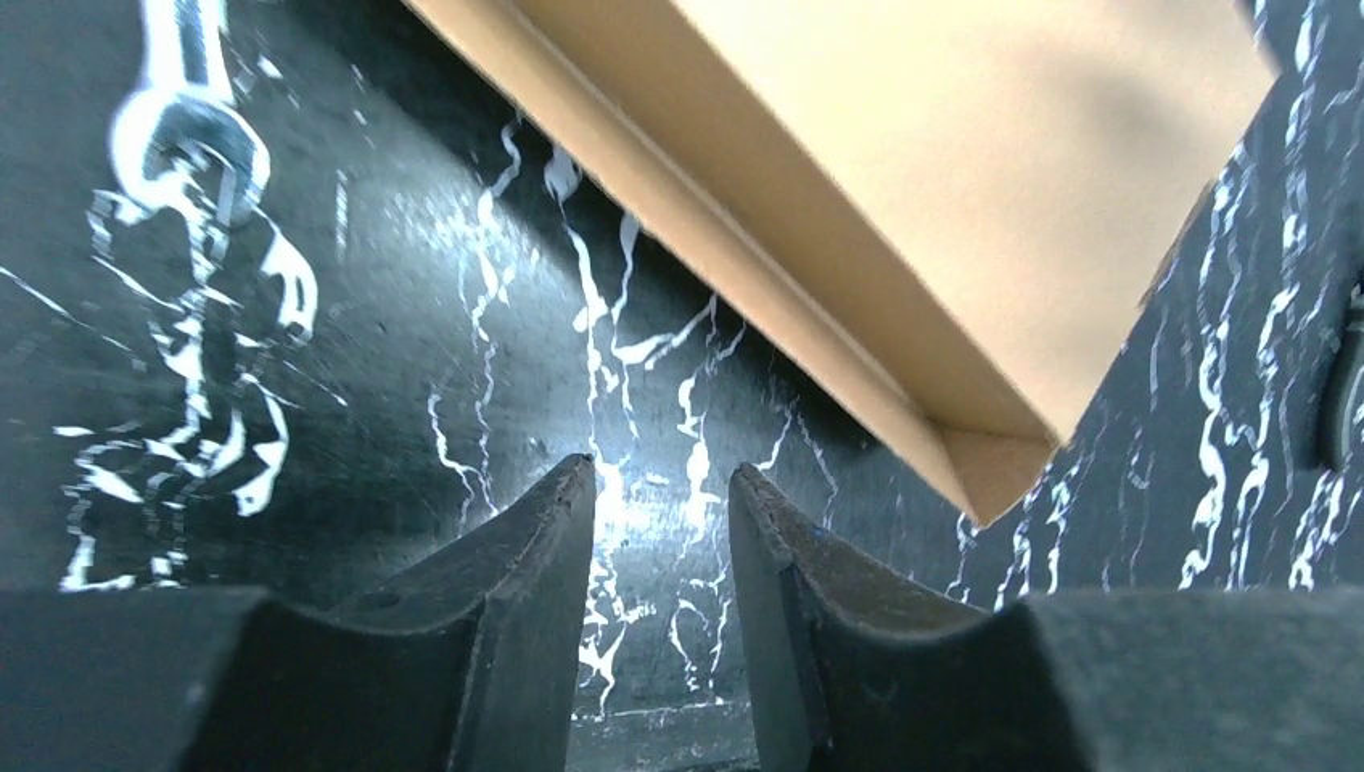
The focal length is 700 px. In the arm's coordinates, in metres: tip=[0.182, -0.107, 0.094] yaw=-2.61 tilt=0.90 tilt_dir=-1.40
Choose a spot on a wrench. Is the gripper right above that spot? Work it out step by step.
Wrench: pixel (177, 113)
Where the gripper would land: (554, 432)
Offset right in the image: about -0.102 m
Offset up in the image: about 0.089 m
Image right, in the arm's axes = (cos(yaw), sin(yaw)) = (cos(-2.61), sin(-2.61)) = (-0.862, -0.507)
Image up, in the arm's axes = (-sin(yaw), cos(yaw)) = (0.507, -0.862)
Move = offset right * image right + offset up * image up = -0.102 * (-0.862, -0.507) + 0.089 * (0.507, -0.862) = (0.133, -0.025) m
Goal = tip + move = (0.182, -0.107) + (0.133, -0.025) = (0.315, -0.132) m
Length of the move = sqrt(0.133^2 + (-0.025)^2) = 0.135 m
Lined up (within 0.02 m)? 0.135 >= 0.02, so no
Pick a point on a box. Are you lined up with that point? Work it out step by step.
Box: pixel (920, 169)
Where the gripper would land: (554, 432)
Offset right in the image: about 0.092 m
Offset up in the image: about 0.079 m
Image right, in the arm's axes = (cos(yaw), sin(yaw)) = (cos(-2.61), sin(-2.61)) = (-0.862, -0.507)
Image up, in the arm's axes = (-sin(yaw), cos(yaw)) = (0.507, -0.862)
Move = offset right * image right + offset up * image up = 0.092 * (-0.862, -0.507) + 0.079 * (0.507, -0.862) = (-0.039, -0.115) m
Goal = tip + move = (0.182, -0.107) + (-0.039, -0.115) = (0.143, -0.222) m
Length of the move = sqrt((-0.039)^2 + (-0.115)^2) = 0.121 m
Lined up (within 0.02 m)? 0.121 >= 0.02, so no
